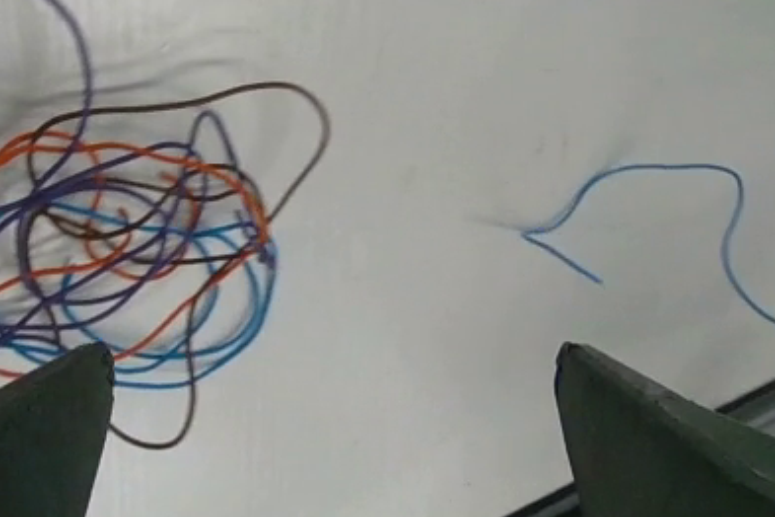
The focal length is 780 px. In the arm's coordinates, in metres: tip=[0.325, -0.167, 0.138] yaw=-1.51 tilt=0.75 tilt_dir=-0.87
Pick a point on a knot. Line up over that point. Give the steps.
Knot: pixel (79, 229)
Where the gripper would land: (101, 188)
Error right in the picture ≈ -0.008 m
Error up in the picture ≈ -0.013 m
Picture right, in the arm's axes = (cos(yaw), sin(yaw)) = (cos(-1.51), sin(-1.51)) = (0.061, -0.998)
Picture up, in the arm's axes = (-sin(yaw), cos(yaw)) = (0.998, 0.061)
Move = error right × picture right + error up × picture up = -0.008 × (0.061, -0.998) + (-0.013) × (0.998, 0.061) = (-0.013, 0.007) m
New position = tip + move = (0.325, -0.167) + (-0.013, 0.007) = (0.312, -0.160) m
Distance to move = √((-0.013)² + 0.007²) = 0.015 m
Lined up already (within 0.02 m)? 0.015 < 0.02, so yes
